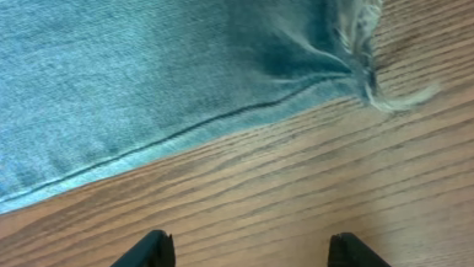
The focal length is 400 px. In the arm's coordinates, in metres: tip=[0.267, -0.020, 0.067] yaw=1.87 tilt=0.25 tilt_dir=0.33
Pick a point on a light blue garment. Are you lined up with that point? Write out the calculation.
Light blue garment: pixel (98, 23)
Spot straight below the gripper: (248, 76)
Error right in the image ≈ -0.053 m
Error up in the image ≈ 0.022 m
Image right, in the arm's axes = (cos(yaw), sin(yaw)) = (cos(1.87), sin(1.87)) = (-0.295, 0.956)
Image up, in the arm's axes = (-sin(yaw), cos(yaw)) = (-0.956, -0.295)
Move = error right × image right + error up × image up = -0.053 × (-0.295, 0.956) + 0.022 × (-0.956, -0.295) = (-0.005, -0.057) m
Goal = tip + move = (0.267, -0.020) + (-0.005, -0.057) = (0.262, -0.077) m
Length of the move = √((-0.005)² + (-0.057)²) = 0.057 m
Lined up (within 0.02 m)? 0.057 ≥ 0.02, so no
